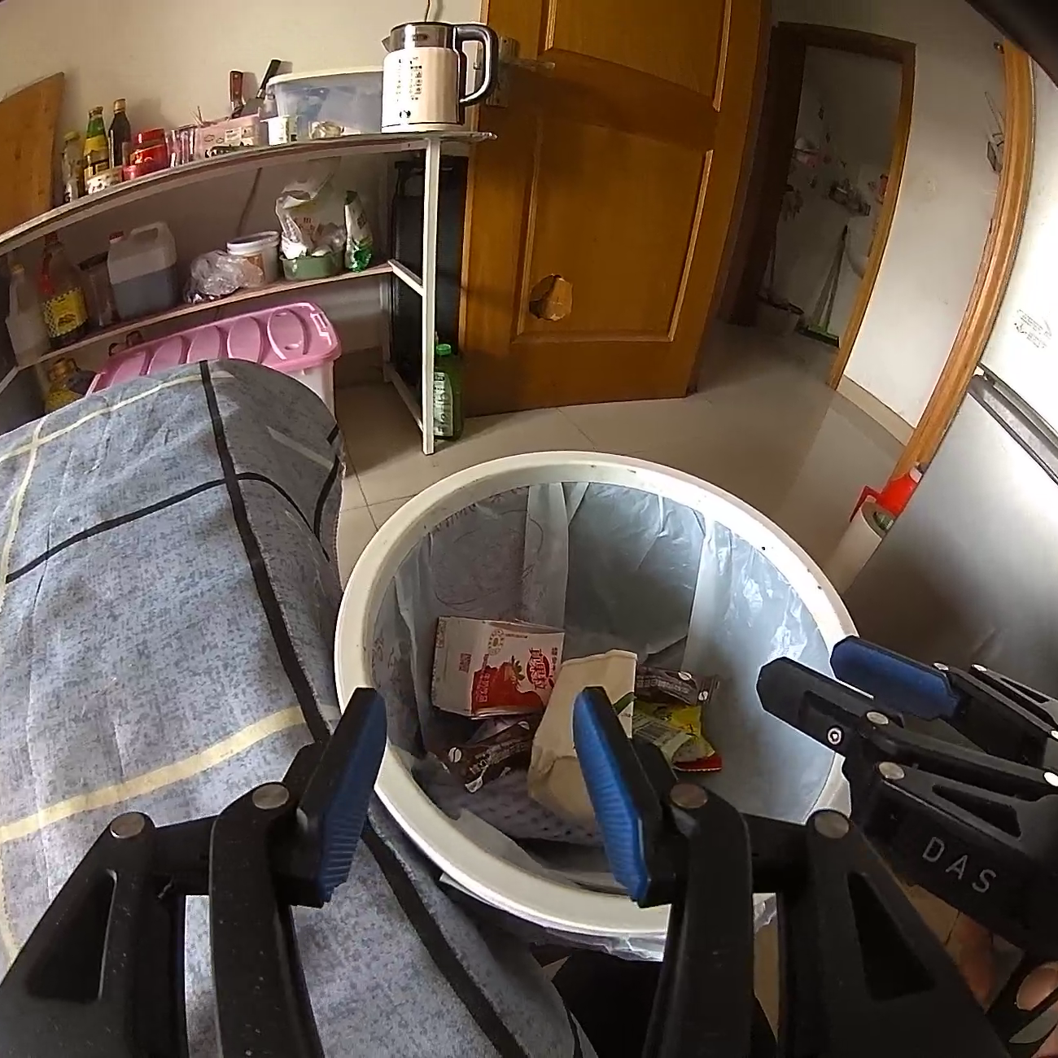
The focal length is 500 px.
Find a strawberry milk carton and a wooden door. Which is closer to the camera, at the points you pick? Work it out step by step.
Strawberry milk carton: pixel (496, 663), depth ≈ 26.3 cm
Wooden door: pixel (611, 194), depth ≈ 91.8 cm
Depths: 26.3 < 91.8
Closer: strawberry milk carton
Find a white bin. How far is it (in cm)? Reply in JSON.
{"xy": [366, 602], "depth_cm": 19.8}
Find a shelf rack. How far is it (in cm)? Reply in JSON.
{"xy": [229, 212], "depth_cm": 87.7}
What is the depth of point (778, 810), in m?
0.18
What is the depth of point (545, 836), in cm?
23.2
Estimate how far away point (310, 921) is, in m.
0.11
